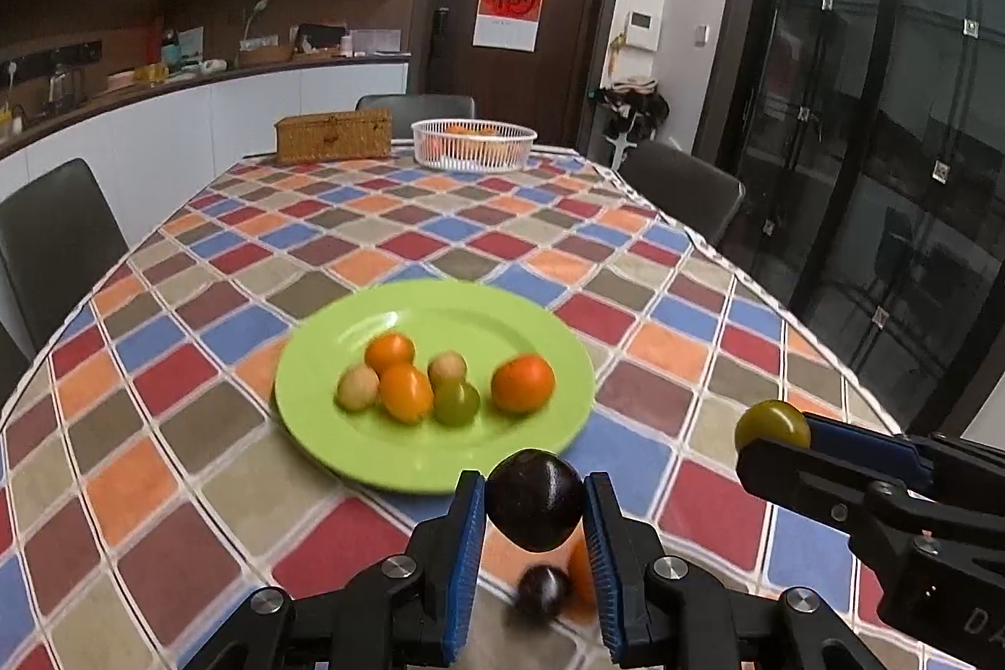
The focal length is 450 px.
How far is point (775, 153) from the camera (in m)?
1.446
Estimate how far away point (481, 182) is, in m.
0.732
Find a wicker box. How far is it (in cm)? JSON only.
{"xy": [323, 136], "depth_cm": 75.7}
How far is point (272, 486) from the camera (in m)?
0.219
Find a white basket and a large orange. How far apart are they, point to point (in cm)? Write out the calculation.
White basket: pixel (444, 149), depth ~ 76.0 cm
Large orange: pixel (524, 381), depth ~ 27.3 cm
Gap in the image plane ~ 45.9 cm
Depth gap = 76.0 - 27.3 = 48.7 cm
Distance = sqrt(gap in the image plane**2 + depth gap**2) = sqrt(45.9**2 + 48.7**2) = 66.9 cm
